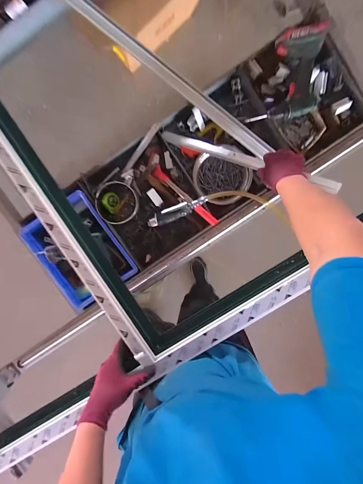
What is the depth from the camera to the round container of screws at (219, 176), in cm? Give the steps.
Opposite edges: (192, 170), (249, 189)
True span parallel to the image plane ≈ 21.4 cm
Span in pixels = √((249 − 192)² + (189 − 170)²) = 60 px
Focal length ≈ 230 px
Depth = focal length × true span / span in pixels = 230 × 21.4 / 60 = 82.0 cm
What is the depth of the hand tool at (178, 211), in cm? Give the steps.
Opposite edges: (148, 223), (208, 199)
True span parallel to the image plane ≈ 22.9 cm
Span in pixels = √((208 − 148)² + (223 − 199)²) = 65 px
Depth = focal length × true span / span in pixels = 230 × 22.9 / 65 = 81.0 cm
